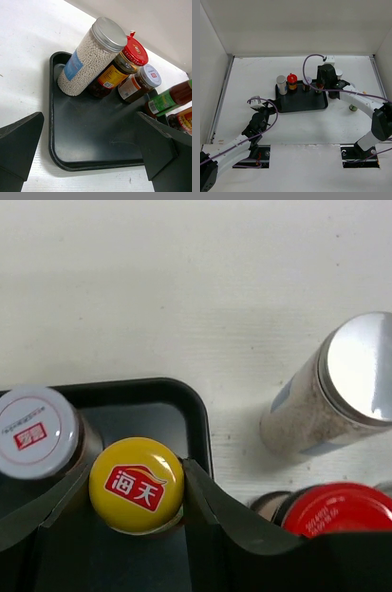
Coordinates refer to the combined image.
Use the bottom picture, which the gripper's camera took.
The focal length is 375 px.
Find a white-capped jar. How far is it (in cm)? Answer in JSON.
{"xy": [30, 432], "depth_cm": 23.8}
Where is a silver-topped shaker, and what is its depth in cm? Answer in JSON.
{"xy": [377, 371], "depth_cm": 18.0}
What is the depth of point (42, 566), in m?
0.07
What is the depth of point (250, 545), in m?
0.07
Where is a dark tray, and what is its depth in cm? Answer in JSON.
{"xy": [169, 386], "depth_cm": 31.8}
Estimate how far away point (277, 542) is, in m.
0.07
